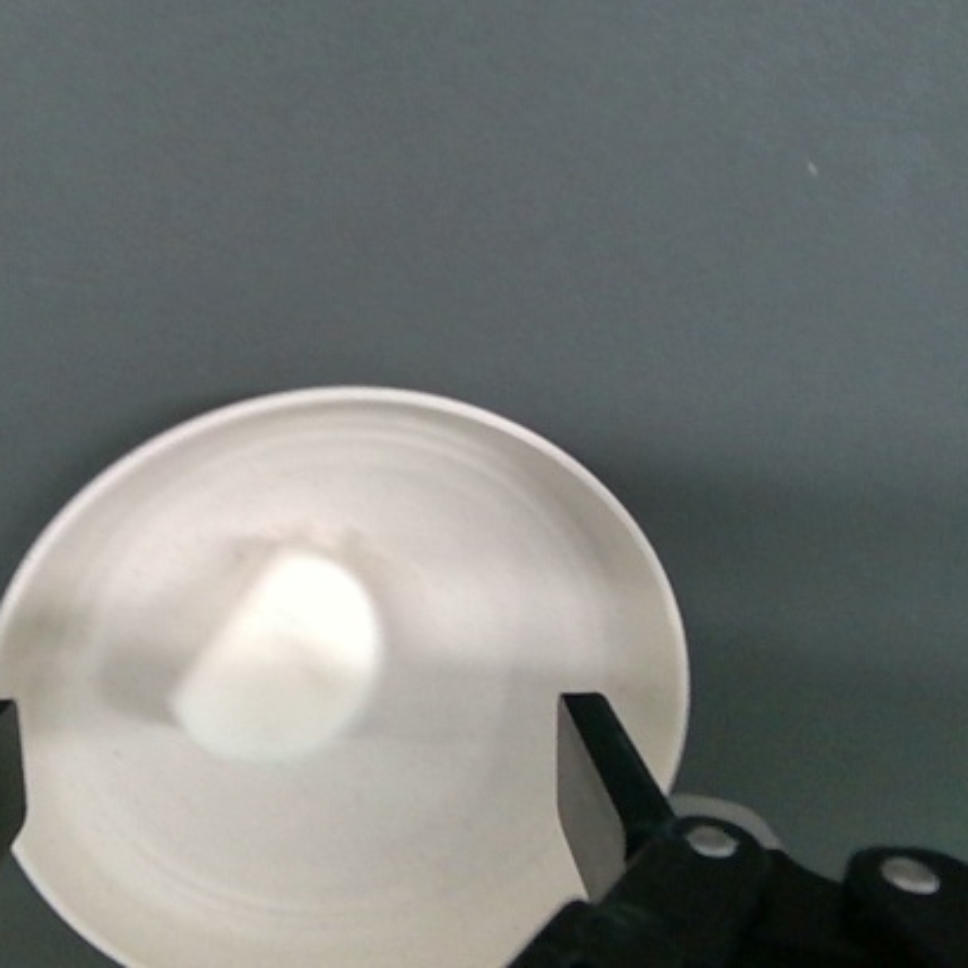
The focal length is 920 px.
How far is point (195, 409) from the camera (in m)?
0.26
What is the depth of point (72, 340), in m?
0.25
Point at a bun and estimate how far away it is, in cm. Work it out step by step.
Pixel: (276, 656)
Edges: (226, 622), (351, 720)
Apparent span = sqrt((351 - 226)^2 + (720 - 622)^2) = 159 px
True span ≈ 5.0 cm
Distance from the camera = focal length * true span / apparent span = 920 * 5.0 / 159 = 28.9 cm
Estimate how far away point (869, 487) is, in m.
0.28
